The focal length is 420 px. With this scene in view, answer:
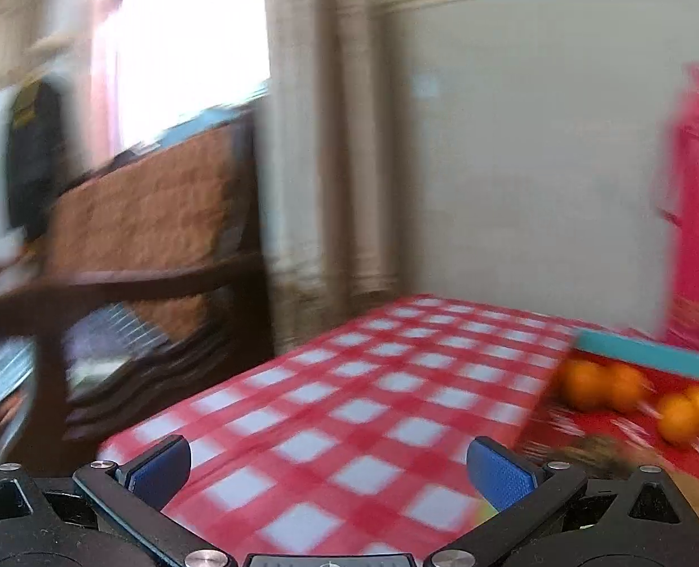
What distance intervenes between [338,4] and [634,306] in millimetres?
687

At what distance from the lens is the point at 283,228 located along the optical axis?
2.318ft

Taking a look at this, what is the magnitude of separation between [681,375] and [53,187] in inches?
88.51

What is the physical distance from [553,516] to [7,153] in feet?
7.973

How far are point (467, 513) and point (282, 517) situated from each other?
109 millimetres

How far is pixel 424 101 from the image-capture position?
2.208ft

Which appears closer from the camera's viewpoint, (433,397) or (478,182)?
(433,397)

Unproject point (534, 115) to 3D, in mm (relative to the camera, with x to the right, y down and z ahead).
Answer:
(282, -265, 567)

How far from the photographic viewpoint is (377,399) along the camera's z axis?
35.2cm

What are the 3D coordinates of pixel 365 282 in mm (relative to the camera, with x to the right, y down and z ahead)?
(26, -1, 722)

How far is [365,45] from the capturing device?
63.3 cm

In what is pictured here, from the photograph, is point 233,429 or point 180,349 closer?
point 233,429

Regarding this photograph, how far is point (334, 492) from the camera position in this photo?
0.777 feet

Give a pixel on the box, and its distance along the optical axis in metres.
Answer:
(651, 357), 0.301 metres

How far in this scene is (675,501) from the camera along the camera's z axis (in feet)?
0.209

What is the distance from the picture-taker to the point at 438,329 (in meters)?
0.524

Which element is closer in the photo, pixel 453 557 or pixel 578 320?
pixel 453 557

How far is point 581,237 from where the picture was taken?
557 millimetres
